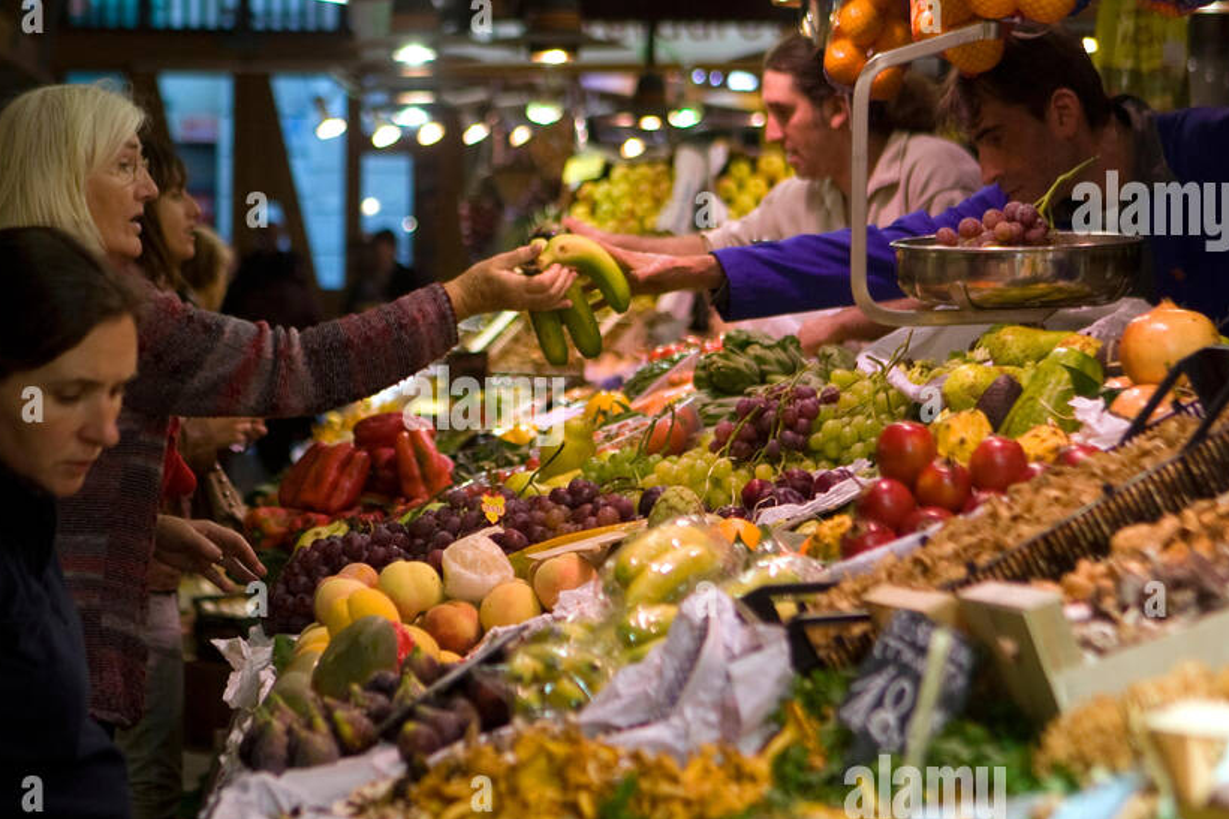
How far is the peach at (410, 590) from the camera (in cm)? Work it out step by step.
Edge pixels: (392, 562), (427, 611)
Real size: about 11.8 cm
Apparent size = sqrt((427 - 392)^2 + (611 - 562)^2) = 60 px
Focal length: about 1990 px
Depth = focal length * real size / apparent size = 1990 * 11.8 / 60 = 391.4 cm
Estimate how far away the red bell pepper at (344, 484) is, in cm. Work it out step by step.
Edge pixels: (353, 447), (335, 515)
Real size: about 19.6 cm
Apparent size = sqrt((353 - 335)^2 + (515 - 447)^2) = 70 px
Depth = focal length * real size / apparent size = 1990 * 19.6 / 70 = 557.2 cm
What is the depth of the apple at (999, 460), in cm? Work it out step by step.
Edge pixels: (968, 465), (1029, 465)
Real size: about 10.1 cm
Apparent size = 1029 - 968 = 61 px
Depth = focal length * real size / apparent size = 1990 * 10.1 / 61 = 329.5 cm
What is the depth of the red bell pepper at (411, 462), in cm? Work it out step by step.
Edge pixels: (402, 431), (417, 500)
Real size: about 19.4 cm
Apparent size = sqrt((417 - 402)^2 + (500 - 431)^2) = 71 px
Depth = focal length * real size / apparent size = 1990 * 19.4 / 71 = 543.7 cm
